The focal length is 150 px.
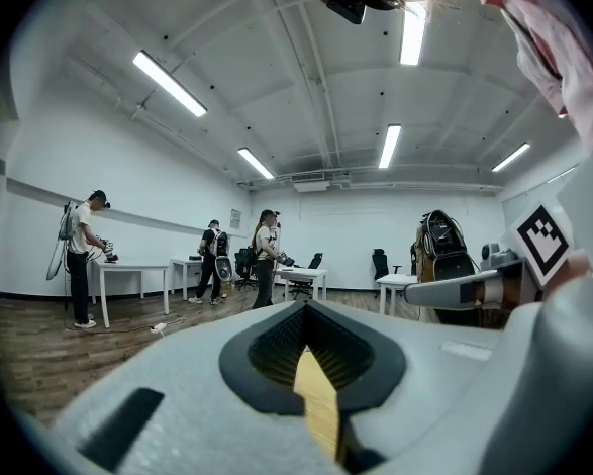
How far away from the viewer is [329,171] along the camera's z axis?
3.394 metres

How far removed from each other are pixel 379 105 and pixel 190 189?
407.9 cm

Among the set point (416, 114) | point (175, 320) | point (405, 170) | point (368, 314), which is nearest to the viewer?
point (368, 314)

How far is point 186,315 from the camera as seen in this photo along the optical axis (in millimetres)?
1787

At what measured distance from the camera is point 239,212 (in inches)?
176.29

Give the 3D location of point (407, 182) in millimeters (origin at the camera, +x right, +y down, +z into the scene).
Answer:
(2637, -1278, 2986)

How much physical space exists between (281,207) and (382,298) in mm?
3729

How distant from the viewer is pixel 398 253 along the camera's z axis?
341.5 centimetres

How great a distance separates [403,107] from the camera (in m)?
1.786

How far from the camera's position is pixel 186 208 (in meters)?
2.845

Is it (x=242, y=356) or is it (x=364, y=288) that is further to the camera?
(x=364, y=288)

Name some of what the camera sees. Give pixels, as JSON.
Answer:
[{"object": "loose pink sleeve", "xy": [556, 52]}]

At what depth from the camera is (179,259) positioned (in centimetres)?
268.6

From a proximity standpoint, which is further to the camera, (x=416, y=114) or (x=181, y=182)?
(x=181, y=182)

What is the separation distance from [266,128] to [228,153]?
4.077 ft

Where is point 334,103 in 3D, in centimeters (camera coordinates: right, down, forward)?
(63.9, -224.4, 198.1)

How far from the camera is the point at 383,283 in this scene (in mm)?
1494

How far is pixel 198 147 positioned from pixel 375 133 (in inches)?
147.99
